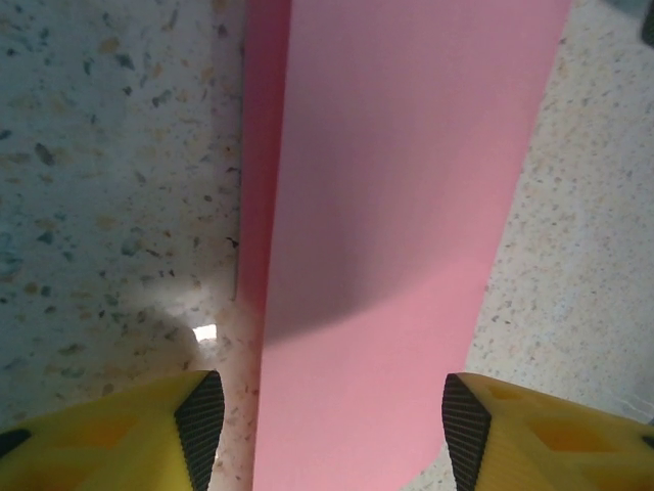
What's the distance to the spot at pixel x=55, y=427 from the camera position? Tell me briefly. Around 6.4 cm.
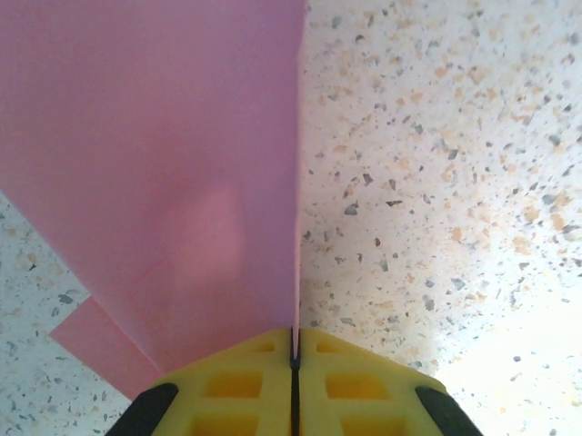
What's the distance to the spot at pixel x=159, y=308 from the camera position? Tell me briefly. Around 11.2 cm.
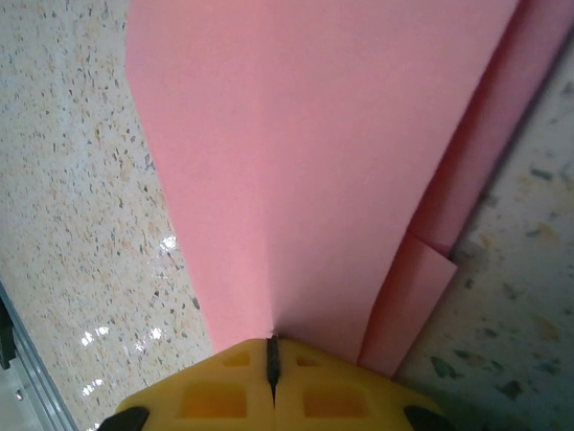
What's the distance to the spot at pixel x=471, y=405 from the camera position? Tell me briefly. Around 6.6 cm.
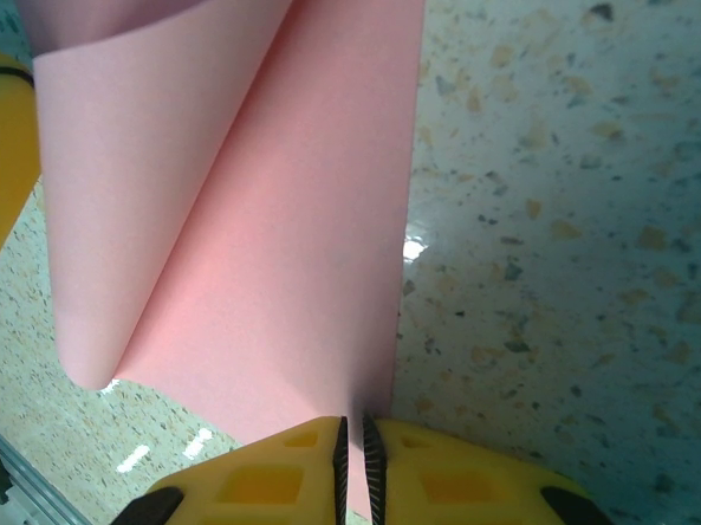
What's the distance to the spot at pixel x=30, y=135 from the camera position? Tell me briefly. Around 9.3 cm.
